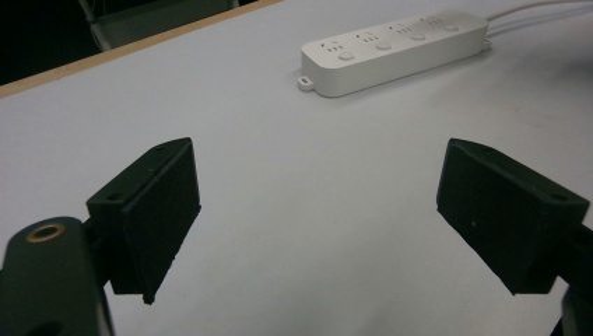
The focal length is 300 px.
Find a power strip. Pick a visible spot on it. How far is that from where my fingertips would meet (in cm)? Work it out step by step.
Where the fingertips would meet: at (323, 173), depth ≈ 11.2 cm
Power strip: at (361, 59), depth ≈ 28.6 cm
Forward = object depth - fingertip depth = 28.6 - 11.2 = 17.4 cm
Right of the fingertips ≈ 5.1 cm
Down from the fingertips ≈ -10.5 cm
Distance = √(forward² + right² + down²) = √(17.4² + 5.1² + (-10.5)²) = 21.0 cm
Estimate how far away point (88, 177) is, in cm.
24.9
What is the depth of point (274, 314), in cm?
15.8
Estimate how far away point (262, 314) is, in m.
0.159
